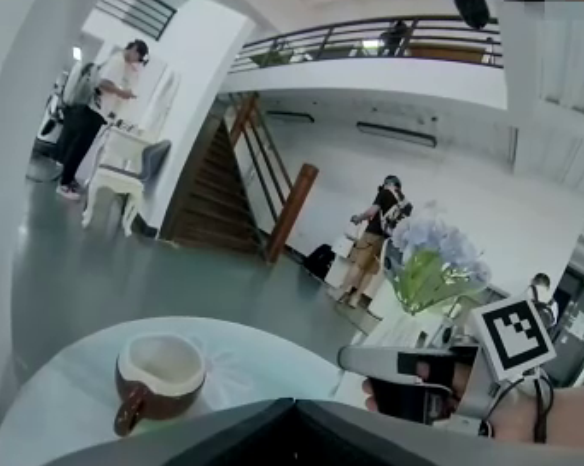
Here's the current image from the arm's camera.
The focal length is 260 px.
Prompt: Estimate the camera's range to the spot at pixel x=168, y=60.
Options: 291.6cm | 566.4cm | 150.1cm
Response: 291.6cm

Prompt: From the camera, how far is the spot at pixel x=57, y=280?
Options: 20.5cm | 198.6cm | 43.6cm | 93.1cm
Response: 93.1cm

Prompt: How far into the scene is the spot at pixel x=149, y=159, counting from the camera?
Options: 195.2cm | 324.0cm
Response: 195.2cm

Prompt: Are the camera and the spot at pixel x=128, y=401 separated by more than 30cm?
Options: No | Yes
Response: No

